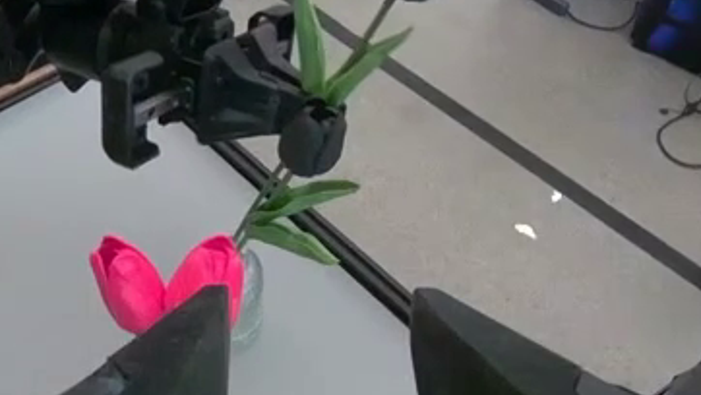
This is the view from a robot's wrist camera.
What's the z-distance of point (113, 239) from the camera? Looks like 26.5 cm.
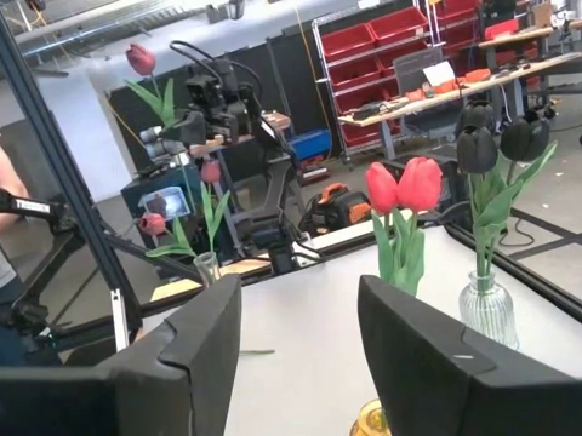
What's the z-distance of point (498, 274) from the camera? Looks like 68.9 cm.
